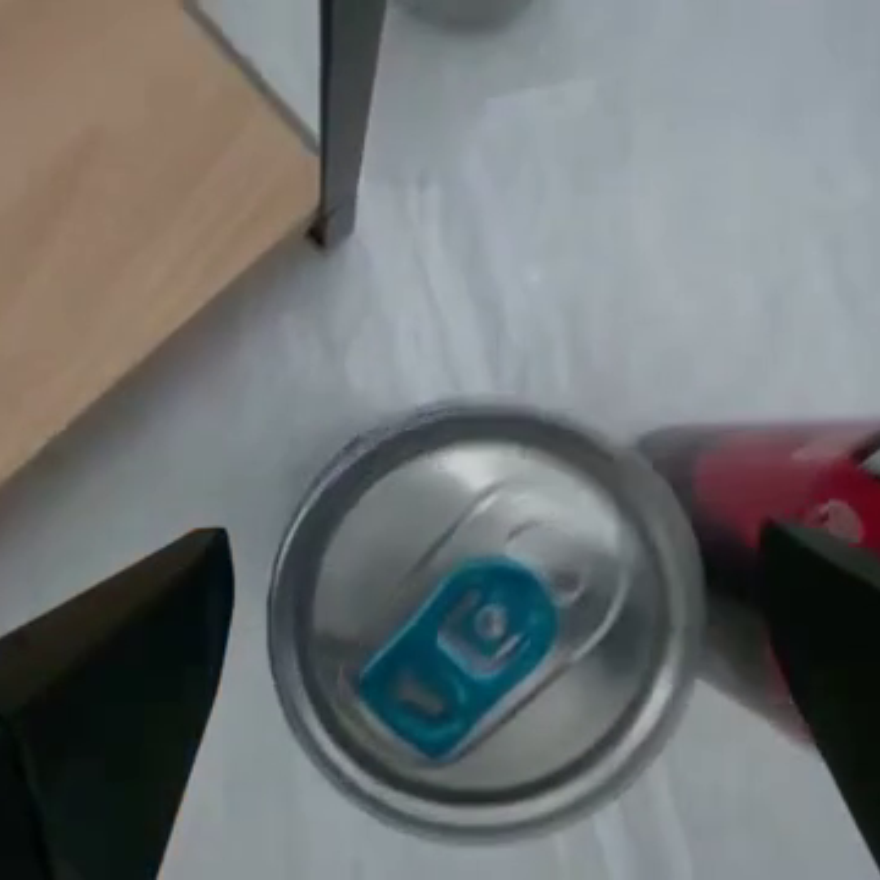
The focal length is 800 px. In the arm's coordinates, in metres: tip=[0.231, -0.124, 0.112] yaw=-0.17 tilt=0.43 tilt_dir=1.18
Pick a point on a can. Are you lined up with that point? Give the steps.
Can: pixel (485, 612)
Going straight down, the gripper lands at: (491, 577)
Error right in the picture: about -0.004 m
Error up in the picture: about -0.003 m
Picture right, in the arm's axes = (cos(yaw), sin(yaw)) = (cos(-0.17), sin(-0.17)) = (0.986, -0.169)
Picture up, in the arm's axes = (-sin(yaw), cos(yaw)) = (0.169, 0.986)
Move = error right * picture right + error up * picture up = -0.004 * (0.986, -0.169) + (-0.003) * (0.169, 0.986) = (-0.004, -0.002) m
New position = tip + move = (0.231, -0.124) + (-0.004, -0.002) = (0.227, -0.126) m
Distance to move = sqrt((-0.004)^2 + (-0.002)^2) = 0.004 m
Lined up (within 0.02 m)? 0.004 < 0.02, so yes
